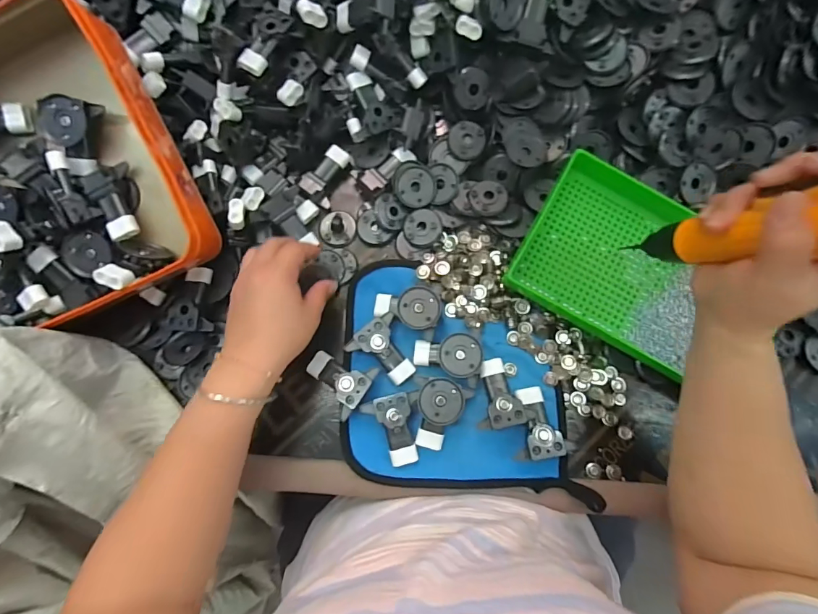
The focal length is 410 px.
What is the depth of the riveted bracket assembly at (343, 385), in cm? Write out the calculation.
Edges: (309, 363), (364, 397)
Actual span ≈ 6.3 cm
Span in pixels = √((364 − 309)² + (397 − 363)²) = 65 px
Depth = focal length × actual span ÷ span in pixels = 410 × 6.3 ÷ 65 = 39.7 cm
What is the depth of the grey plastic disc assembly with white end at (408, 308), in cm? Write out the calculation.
Edges: (374, 308), (442, 308)
Actual span ≈ 6.8 cm
Span in pixels = 442 − 374 = 68 px
Depth = focal length × actual span ÷ span in pixels = 410 × 6.8 ÷ 68 = 41.0 cm
